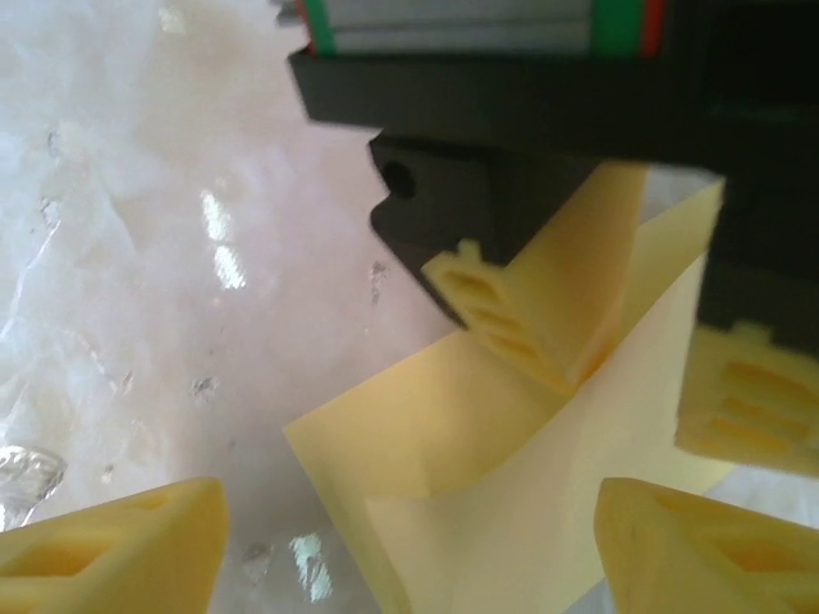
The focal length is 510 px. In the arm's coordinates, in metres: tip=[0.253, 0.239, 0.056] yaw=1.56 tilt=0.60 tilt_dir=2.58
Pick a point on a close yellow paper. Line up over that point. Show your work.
Close yellow paper: at (437, 421)
Where the gripper would land: (352, 450)
Offset right in the image ≈ 0.025 m
Offset up in the image ≈ 0.006 m
Image right, in the arm's axes = (cos(yaw), sin(yaw)) = (cos(1.56), sin(1.56)) = (0.011, 1.000)
Image up, in the arm's axes = (-sin(yaw), cos(yaw)) = (-1.000, 0.011)
Move = offset right × image right + offset up × image up = 0.025 × (0.011, 1.000) + 0.006 × (-1.000, 0.011) = (-0.006, 0.025) m
Goal = tip + move = (0.253, 0.239) + (-0.006, 0.025) = (0.247, 0.264) m
Length of the move = √((-0.006)² + 0.025²) = 0.026 m
Lined up already (within 0.02 m)? 0.026 ≥ 0.02, so no
